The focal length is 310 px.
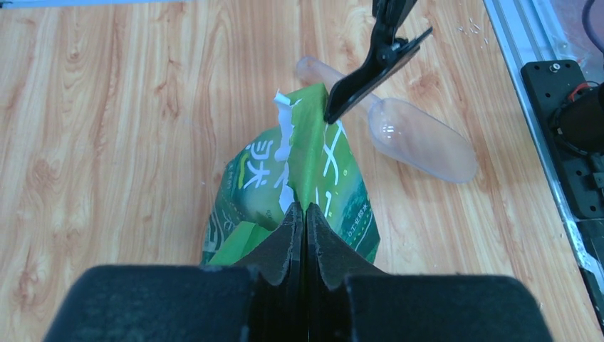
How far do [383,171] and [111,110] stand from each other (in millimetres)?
328

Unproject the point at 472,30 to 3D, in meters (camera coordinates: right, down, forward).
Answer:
(0.225, -0.196, 0.416)

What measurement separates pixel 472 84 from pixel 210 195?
0.347 metres

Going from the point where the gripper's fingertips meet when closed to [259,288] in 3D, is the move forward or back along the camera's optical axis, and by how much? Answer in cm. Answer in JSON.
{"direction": "back", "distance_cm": 11.5}

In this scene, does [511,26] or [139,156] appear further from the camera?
[511,26]

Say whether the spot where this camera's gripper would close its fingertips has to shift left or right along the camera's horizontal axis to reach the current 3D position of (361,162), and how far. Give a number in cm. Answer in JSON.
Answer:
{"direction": "right", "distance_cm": 6.2}

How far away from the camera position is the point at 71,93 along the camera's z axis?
37.0 centimetres

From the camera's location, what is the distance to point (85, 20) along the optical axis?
40.7 cm

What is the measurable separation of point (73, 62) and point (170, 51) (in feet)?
0.399

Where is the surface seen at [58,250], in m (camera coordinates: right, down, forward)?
(-0.254, 0.078, 0.311)

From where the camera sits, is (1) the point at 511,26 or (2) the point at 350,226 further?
(1) the point at 511,26

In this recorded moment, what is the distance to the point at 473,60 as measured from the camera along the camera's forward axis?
0.399 meters

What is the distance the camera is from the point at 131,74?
0.381m

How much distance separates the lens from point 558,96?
37.3 cm

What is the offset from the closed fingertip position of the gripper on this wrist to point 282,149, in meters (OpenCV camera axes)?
(-0.012, -0.030, 0.014)

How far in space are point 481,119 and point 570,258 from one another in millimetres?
176

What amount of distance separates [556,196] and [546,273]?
3.49 inches

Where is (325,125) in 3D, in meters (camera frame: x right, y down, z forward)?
(0.009, -0.024, 0.156)

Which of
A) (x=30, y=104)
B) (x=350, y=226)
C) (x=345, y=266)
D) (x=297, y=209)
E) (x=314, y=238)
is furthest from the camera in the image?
(x=30, y=104)

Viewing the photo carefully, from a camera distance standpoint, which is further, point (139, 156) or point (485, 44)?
point (485, 44)

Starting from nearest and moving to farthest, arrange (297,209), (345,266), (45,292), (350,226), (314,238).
(345,266), (314,238), (297,209), (350,226), (45,292)

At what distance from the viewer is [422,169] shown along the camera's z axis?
329mm

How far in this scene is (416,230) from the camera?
32.6cm

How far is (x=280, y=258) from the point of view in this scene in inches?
3.24

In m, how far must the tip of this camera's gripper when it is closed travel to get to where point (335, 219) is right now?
0.031

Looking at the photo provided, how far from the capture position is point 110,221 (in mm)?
322

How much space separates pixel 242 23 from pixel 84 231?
313 millimetres
